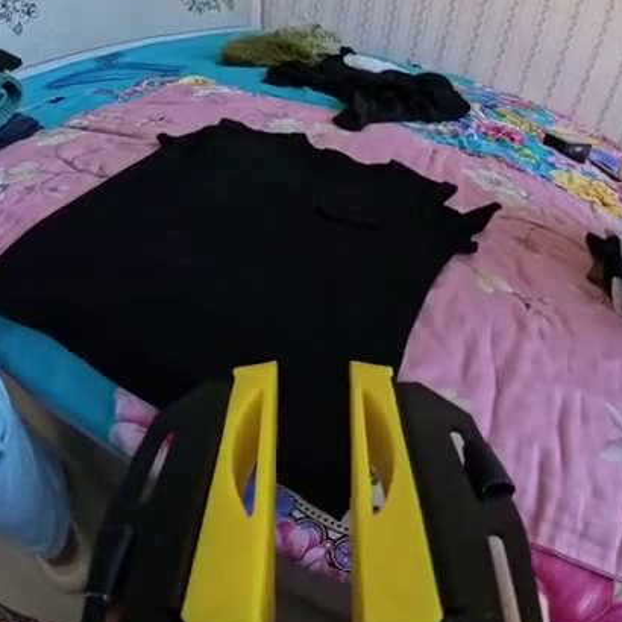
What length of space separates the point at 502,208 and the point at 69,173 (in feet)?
2.27

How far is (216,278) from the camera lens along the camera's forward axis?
428 mm

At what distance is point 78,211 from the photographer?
488 millimetres

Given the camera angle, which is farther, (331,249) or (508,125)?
(508,125)

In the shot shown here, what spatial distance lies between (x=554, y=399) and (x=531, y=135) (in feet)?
3.47

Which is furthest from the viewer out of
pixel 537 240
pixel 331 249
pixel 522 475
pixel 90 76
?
pixel 90 76

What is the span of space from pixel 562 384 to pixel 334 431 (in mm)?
240

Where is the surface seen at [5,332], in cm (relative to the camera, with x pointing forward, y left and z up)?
(41.0, 34.7, -1.5)

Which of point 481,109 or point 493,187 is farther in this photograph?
point 481,109

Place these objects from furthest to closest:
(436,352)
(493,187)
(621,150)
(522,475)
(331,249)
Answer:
(621,150) → (493,187) → (331,249) → (436,352) → (522,475)

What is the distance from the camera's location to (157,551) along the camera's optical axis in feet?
0.21

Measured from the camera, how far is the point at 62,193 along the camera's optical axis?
0.54 m

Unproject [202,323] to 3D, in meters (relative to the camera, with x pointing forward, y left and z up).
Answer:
(0.382, 0.099, -0.010)

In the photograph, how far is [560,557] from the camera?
10.29 inches

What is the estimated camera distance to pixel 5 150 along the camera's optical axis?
0.63 m

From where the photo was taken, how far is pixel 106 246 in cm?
44.4

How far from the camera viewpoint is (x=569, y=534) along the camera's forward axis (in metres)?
0.27

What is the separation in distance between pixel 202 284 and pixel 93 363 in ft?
0.44

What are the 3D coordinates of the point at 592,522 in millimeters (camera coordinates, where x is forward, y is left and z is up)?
(273, -233, -166)

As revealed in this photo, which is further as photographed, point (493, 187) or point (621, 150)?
point (621, 150)

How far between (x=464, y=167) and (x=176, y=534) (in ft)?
2.77

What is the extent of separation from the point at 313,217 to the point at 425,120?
2.148ft

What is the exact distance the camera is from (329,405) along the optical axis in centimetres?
33.7
